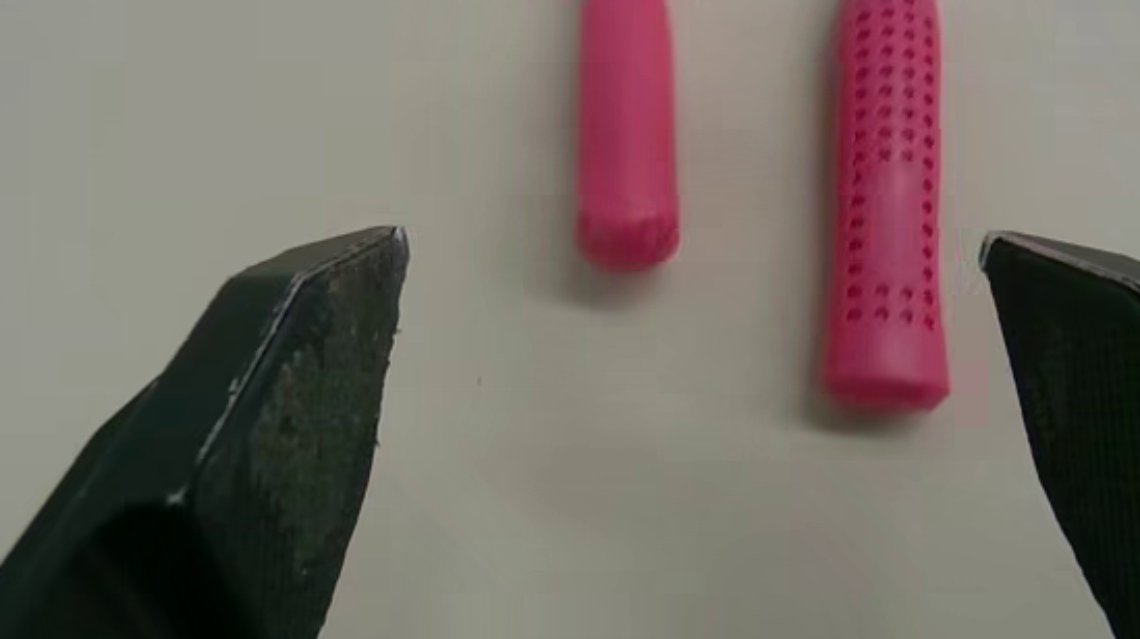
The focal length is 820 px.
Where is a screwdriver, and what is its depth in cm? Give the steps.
Location: (626, 77)
Edges: (582, 34), (669, 34)
Apparent size = 669 − 582 = 87 px
Real size ≈ 1.9 cm
Distance from the camera = focal length × real size / apparent size = 820 × 1.9 / 87 = 17.9 cm
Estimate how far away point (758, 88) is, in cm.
17.9
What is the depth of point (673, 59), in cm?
18.2
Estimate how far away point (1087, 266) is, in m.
0.077
